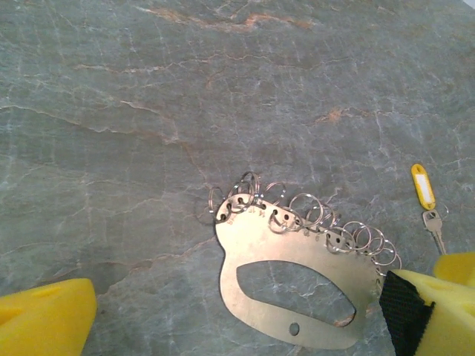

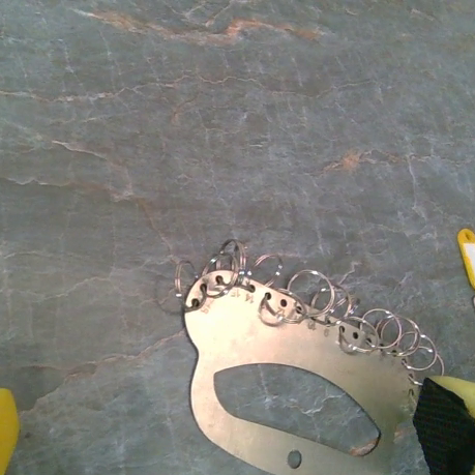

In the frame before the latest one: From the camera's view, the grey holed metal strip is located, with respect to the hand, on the right.
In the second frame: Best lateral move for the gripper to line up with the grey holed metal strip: right.
